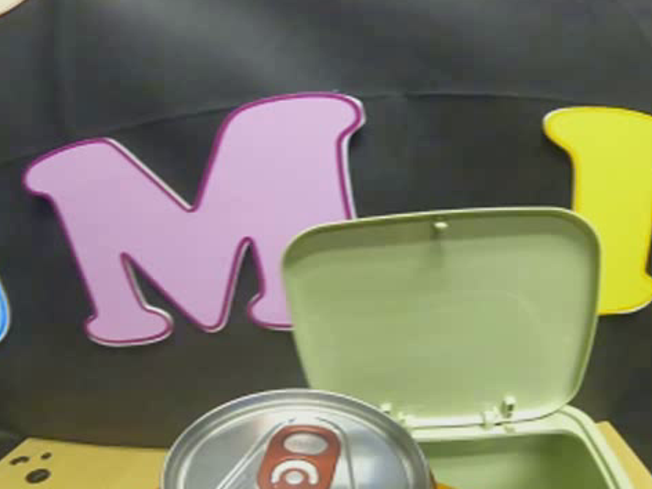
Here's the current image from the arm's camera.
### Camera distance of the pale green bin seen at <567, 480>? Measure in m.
Depth: 0.229 metres.

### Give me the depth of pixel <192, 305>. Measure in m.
Roughly 0.441 metres from the viewpoint.

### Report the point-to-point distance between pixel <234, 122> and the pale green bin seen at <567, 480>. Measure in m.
Approximately 0.441 metres.

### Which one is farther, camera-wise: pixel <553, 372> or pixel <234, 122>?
I think pixel <234, 122>.

